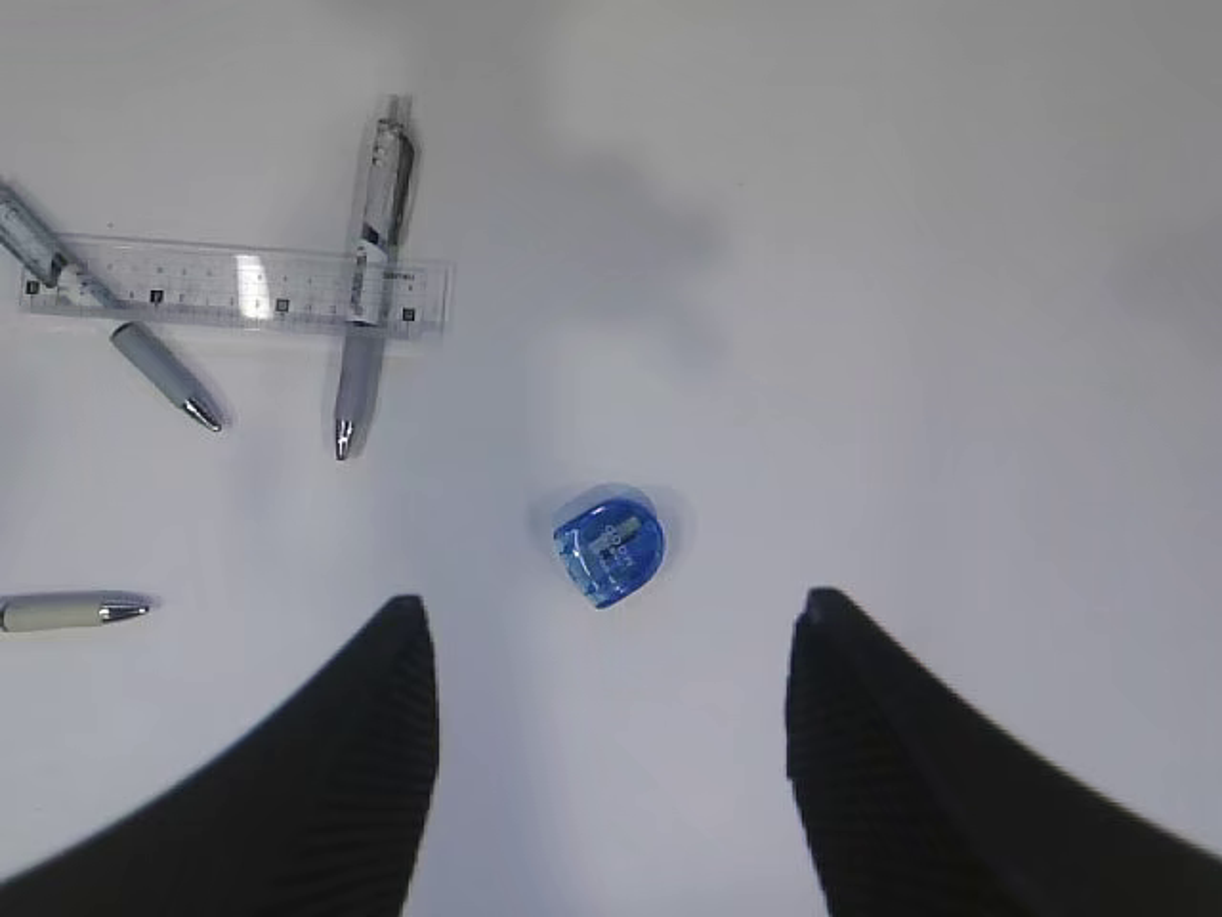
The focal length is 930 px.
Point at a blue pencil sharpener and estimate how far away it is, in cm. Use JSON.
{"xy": [613, 545], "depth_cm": 36.3}
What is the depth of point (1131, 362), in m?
0.379
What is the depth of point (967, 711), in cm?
8.9
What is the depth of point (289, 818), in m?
0.071
